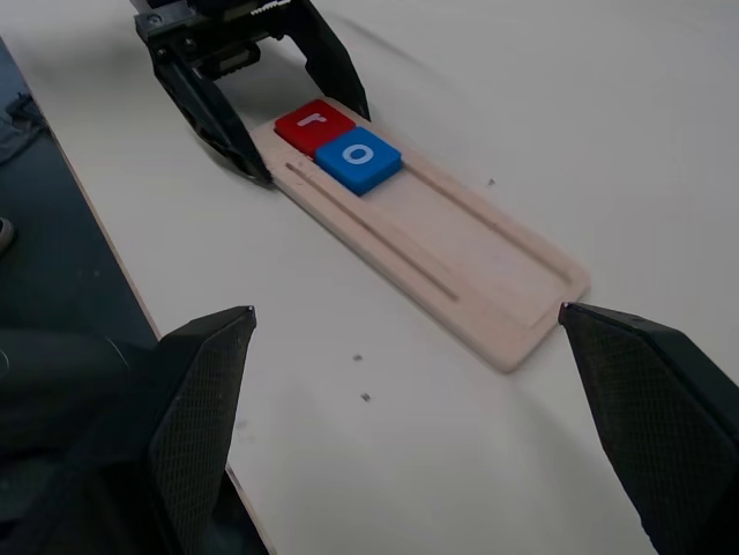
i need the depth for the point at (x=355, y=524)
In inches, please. Roughly 5.8 in.
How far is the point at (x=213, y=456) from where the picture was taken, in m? Roughly 0.077 m from the viewpoint.
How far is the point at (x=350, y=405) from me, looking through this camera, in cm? Approximately 16.7 cm.
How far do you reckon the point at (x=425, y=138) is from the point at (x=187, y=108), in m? 0.122 m
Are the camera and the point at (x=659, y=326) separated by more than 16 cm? no
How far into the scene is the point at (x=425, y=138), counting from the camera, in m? Close to 0.243 m.
